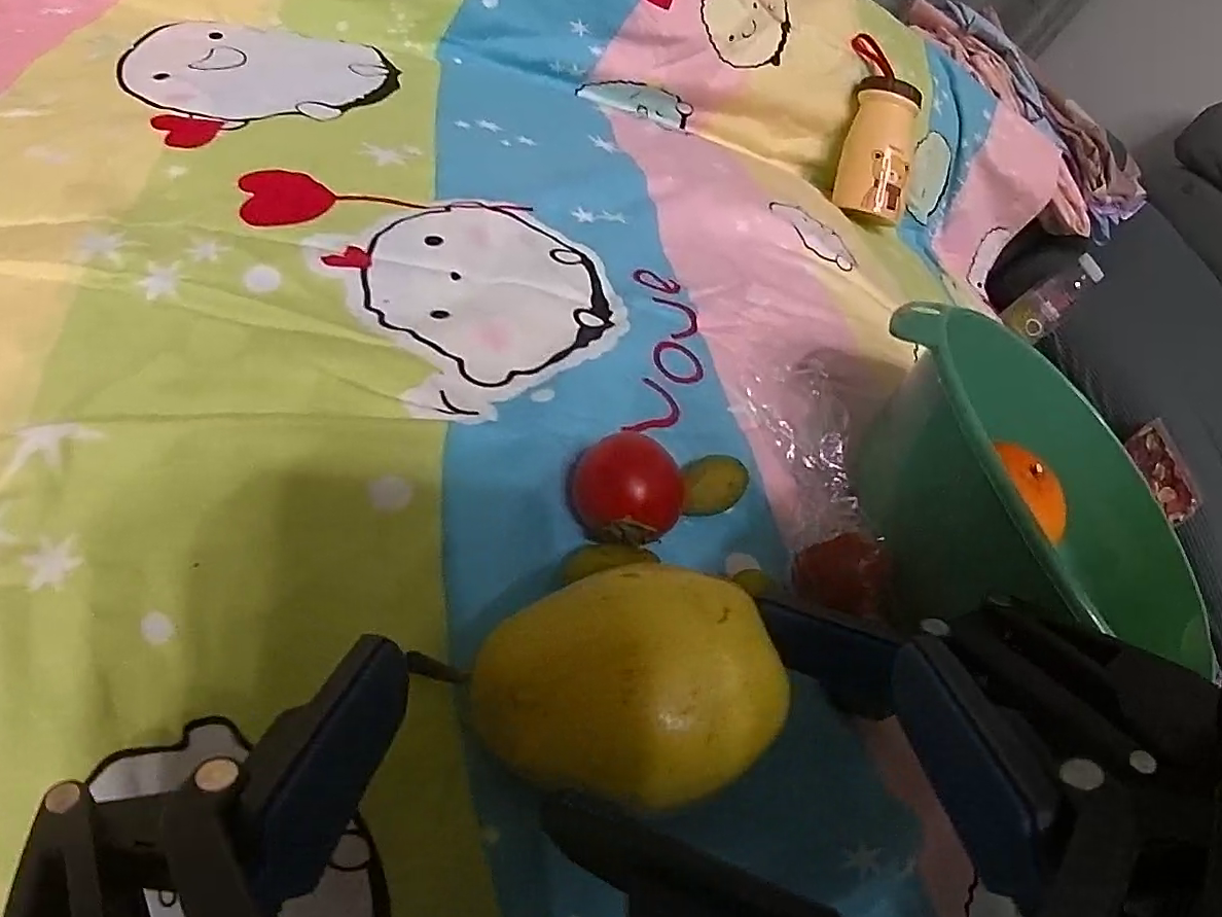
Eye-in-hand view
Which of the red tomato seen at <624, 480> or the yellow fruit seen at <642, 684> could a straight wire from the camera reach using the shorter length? The yellow fruit.
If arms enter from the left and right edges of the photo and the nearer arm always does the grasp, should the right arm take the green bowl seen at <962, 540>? Yes.
